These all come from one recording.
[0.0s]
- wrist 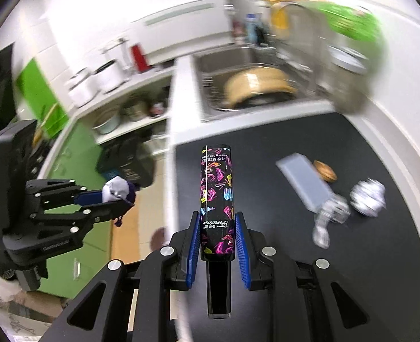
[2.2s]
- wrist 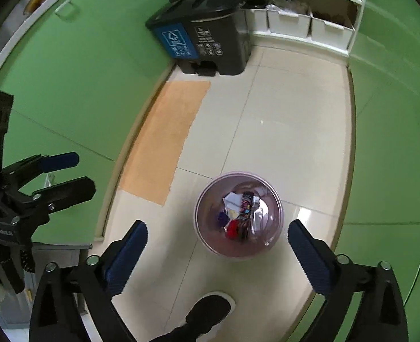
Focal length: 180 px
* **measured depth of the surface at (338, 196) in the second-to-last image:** 22.3 cm.
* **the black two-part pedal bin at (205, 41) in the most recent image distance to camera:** 57.2 cm.
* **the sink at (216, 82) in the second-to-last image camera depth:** 58.8 cm.
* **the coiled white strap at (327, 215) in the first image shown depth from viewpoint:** 21.9 cm.
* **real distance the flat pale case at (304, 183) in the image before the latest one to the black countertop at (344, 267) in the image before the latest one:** 15.5 cm.
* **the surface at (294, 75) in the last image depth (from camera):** 65.3 cm.
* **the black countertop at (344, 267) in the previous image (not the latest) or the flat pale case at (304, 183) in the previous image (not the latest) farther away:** The flat pale case.
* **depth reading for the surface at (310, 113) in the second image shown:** 59.0 cm.
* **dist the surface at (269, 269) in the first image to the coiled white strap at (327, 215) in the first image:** 21.8 cm.
